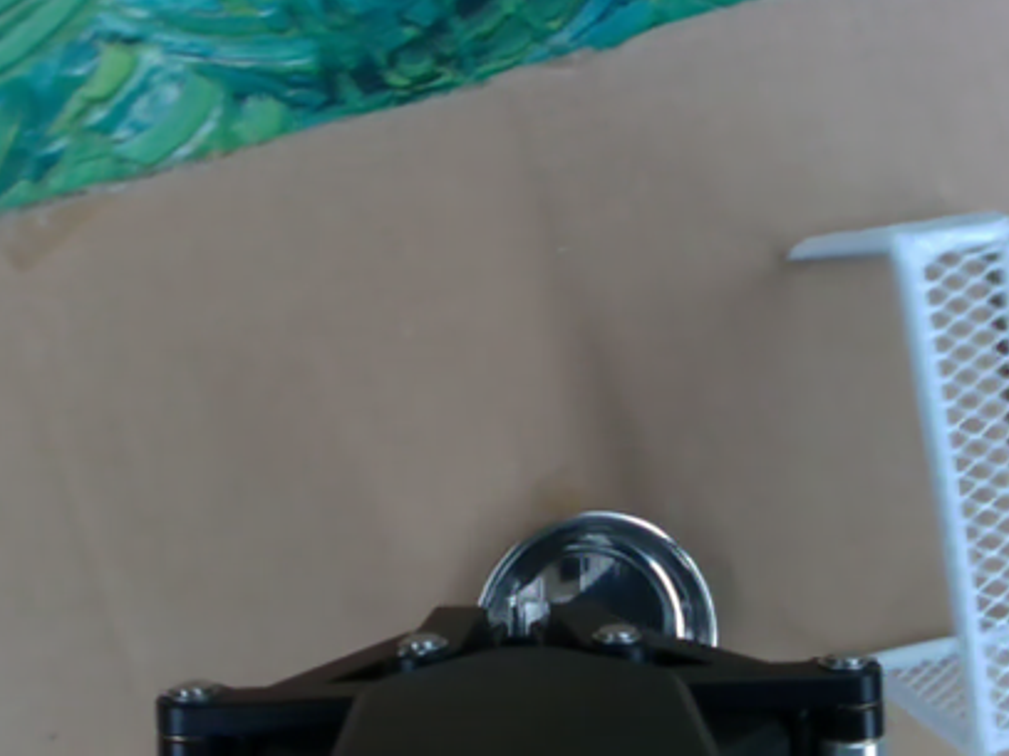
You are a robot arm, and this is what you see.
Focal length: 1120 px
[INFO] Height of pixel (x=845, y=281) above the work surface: 0 centimetres.
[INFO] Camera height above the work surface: 27 centimetres.
